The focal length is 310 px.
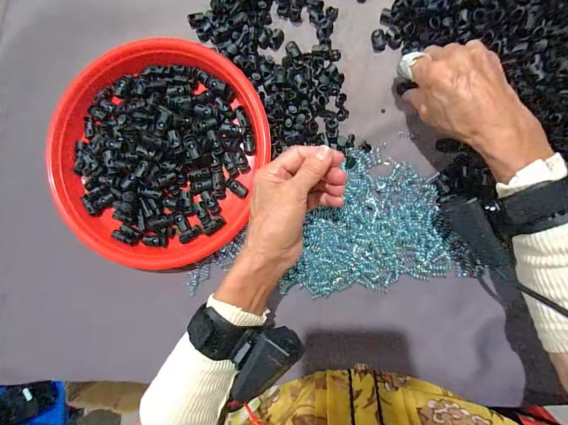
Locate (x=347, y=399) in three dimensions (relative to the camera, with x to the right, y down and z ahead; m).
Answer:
(0.055, 0.162, 0.265)

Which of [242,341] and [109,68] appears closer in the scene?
[242,341]

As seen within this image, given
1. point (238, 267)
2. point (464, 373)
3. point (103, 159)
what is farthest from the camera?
point (103, 159)

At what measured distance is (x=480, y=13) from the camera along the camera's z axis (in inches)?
12.44

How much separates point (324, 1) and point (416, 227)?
282 millimetres

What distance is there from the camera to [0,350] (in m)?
0.383

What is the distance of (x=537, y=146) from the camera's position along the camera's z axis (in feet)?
0.834

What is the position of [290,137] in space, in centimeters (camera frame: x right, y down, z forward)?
(0.7, -8.3, 33.8)

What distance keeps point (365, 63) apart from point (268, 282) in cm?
27.4

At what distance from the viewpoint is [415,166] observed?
34.4 centimetres

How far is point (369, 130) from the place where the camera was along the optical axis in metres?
0.350

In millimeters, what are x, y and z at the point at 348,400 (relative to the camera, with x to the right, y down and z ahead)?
(56, 163, 264)

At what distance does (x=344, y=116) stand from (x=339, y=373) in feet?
0.893

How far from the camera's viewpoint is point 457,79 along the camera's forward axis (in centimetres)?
26.5

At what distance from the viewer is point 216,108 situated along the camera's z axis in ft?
1.162

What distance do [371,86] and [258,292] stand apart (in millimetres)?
265

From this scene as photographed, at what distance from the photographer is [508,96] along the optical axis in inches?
10.22

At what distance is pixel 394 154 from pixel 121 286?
47.5 cm

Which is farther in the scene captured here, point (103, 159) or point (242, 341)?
point (103, 159)

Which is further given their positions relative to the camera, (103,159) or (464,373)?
(103,159)

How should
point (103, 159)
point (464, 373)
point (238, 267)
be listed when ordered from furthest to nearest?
point (103, 159) > point (464, 373) > point (238, 267)

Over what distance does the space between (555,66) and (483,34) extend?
7.7 centimetres

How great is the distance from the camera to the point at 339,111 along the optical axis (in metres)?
0.353
